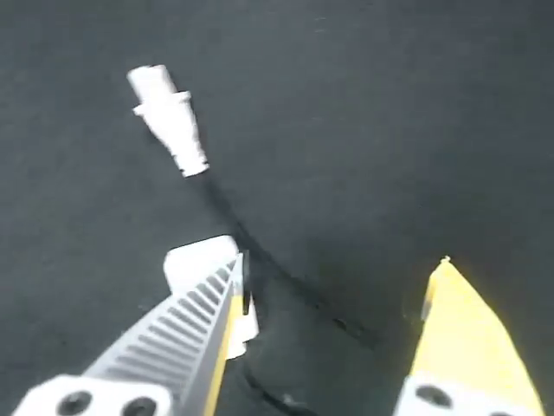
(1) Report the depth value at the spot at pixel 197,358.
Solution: The spot at pixel 197,358 sits 8.6 cm from the camera.
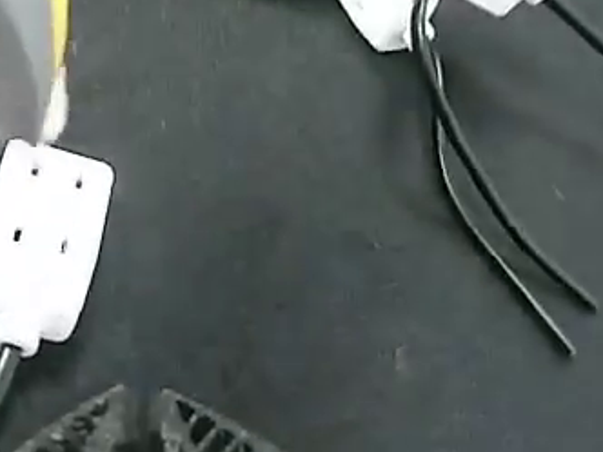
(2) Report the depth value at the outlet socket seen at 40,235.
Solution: The outlet socket seen at 40,235 sits 20.2 cm from the camera.
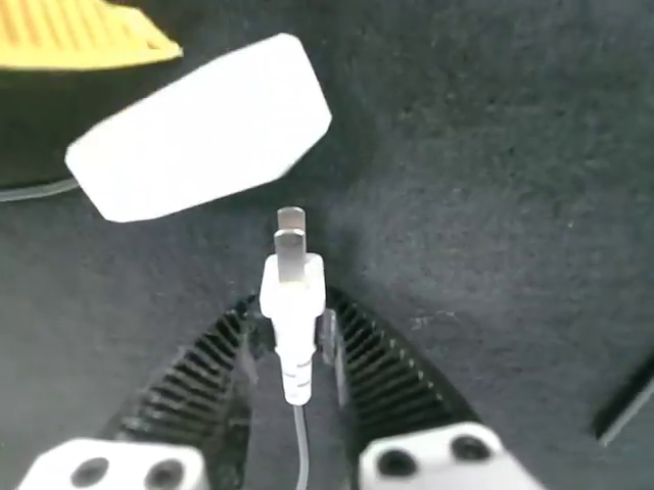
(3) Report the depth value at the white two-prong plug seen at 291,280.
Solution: The white two-prong plug seen at 291,280 sits 11.2 cm from the camera.
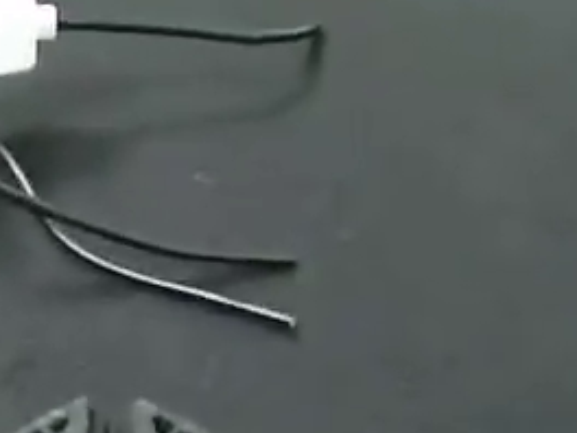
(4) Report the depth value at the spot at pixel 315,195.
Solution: The spot at pixel 315,195 sits 30.7 cm from the camera.
